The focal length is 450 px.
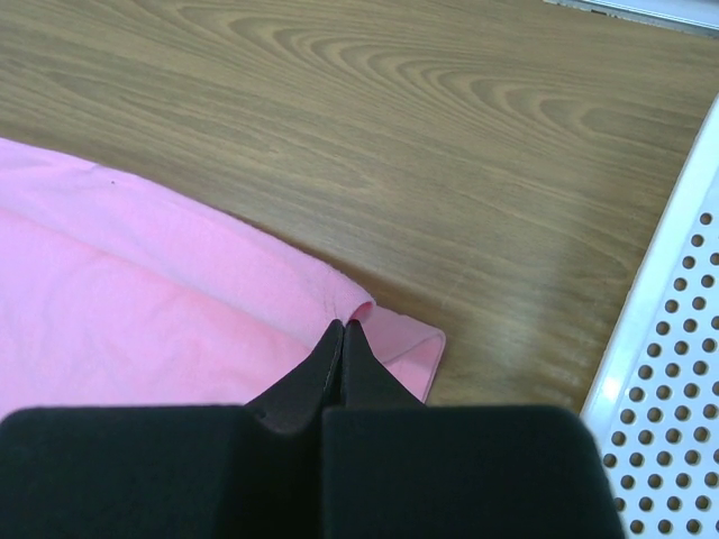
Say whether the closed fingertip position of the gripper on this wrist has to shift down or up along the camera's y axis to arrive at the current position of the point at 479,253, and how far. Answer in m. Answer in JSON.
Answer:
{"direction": "up", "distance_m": 0.030}

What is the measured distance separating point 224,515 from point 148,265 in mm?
285

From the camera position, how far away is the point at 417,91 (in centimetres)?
26.7

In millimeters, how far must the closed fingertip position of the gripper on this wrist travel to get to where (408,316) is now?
108

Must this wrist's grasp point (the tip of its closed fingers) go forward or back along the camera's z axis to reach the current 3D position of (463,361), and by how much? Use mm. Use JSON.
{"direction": "forward", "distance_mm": 94}

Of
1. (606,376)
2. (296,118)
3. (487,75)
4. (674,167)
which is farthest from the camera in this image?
(296,118)

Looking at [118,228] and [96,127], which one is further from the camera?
[96,127]

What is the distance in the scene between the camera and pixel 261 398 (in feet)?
0.277

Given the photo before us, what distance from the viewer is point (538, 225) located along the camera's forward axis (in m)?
0.243

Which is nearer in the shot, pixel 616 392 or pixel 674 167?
pixel 616 392

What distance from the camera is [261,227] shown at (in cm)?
27.9

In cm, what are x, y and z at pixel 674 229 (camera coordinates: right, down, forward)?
(13.3, -1.8, 18.6)

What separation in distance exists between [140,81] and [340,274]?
208 mm

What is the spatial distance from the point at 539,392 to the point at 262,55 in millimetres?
269

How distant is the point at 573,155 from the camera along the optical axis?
24.3cm

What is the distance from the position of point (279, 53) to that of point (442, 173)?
0.451ft

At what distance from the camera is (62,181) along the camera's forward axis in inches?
12.04

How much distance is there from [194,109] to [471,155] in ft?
0.615

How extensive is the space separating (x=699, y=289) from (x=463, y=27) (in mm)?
194

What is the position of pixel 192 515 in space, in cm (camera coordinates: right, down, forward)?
(-1.2, 1.7, 3.0)

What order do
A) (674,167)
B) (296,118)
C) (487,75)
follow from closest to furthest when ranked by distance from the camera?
(674,167)
(487,75)
(296,118)

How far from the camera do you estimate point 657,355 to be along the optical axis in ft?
0.718

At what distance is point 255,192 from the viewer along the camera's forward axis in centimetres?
28.3

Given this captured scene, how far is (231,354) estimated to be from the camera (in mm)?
269

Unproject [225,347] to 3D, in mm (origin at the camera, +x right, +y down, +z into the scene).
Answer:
(-83, 46, 270)

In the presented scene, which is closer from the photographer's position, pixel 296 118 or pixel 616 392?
pixel 616 392

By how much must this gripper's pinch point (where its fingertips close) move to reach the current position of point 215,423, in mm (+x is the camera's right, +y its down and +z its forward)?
(-6, -8, -115)
